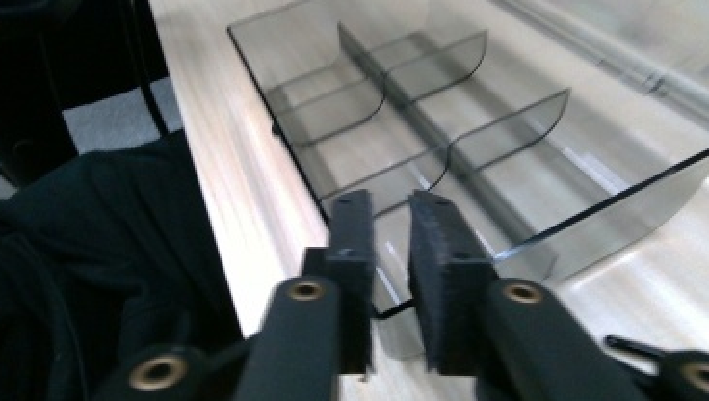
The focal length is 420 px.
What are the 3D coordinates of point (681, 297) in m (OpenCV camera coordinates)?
(0.111, 0.033, 0.144)

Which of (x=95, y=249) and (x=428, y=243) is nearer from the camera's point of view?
(x=428, y=243)

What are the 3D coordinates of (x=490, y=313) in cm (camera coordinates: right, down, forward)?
(2.2, 1.8, 6.9)

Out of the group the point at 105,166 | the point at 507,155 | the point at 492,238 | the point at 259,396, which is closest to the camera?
the point at 259,396

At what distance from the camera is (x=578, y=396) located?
51 mm

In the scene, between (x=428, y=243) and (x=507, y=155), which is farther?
(x=507, y=155)

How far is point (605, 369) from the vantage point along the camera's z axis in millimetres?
55

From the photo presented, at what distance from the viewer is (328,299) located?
0.216 ft

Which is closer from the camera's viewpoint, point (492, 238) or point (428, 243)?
point (428, 243)

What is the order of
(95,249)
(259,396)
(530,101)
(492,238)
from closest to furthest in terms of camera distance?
(259,396), (492,238), (530,101), (95,249)

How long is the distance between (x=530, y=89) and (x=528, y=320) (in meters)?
0.185

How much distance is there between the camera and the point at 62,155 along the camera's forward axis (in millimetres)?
420

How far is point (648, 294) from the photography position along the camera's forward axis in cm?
14.7

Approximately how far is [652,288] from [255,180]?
16.9cm

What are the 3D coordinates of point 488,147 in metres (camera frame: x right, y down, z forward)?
(0.063, -0.025, 0.198)

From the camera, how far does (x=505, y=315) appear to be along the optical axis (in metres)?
0.065

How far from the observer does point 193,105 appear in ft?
0.830

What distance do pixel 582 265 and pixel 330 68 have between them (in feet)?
0.580

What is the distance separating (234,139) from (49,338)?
14.3cm

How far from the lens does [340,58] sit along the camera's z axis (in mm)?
259

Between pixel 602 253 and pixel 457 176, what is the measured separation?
0.210 feet

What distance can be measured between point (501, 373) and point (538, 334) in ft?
0.034

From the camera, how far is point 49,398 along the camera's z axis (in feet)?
0.661
